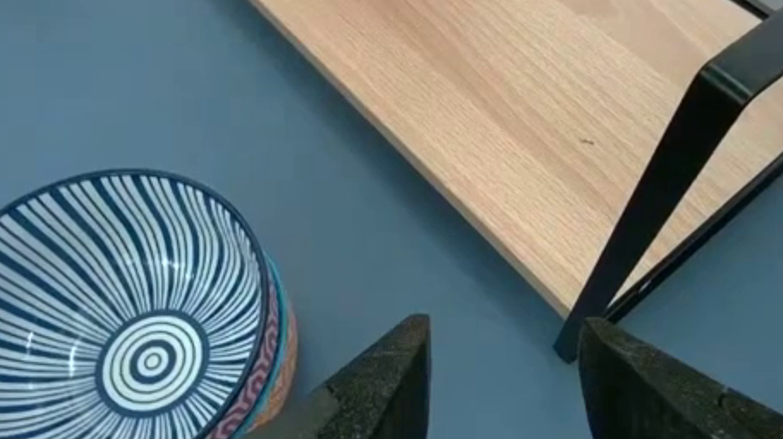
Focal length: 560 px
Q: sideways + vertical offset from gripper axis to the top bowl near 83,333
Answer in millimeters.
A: 162 mm to the left, 57 mm down.
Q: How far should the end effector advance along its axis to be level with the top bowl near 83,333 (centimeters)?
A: Roughly 10.2 cm.
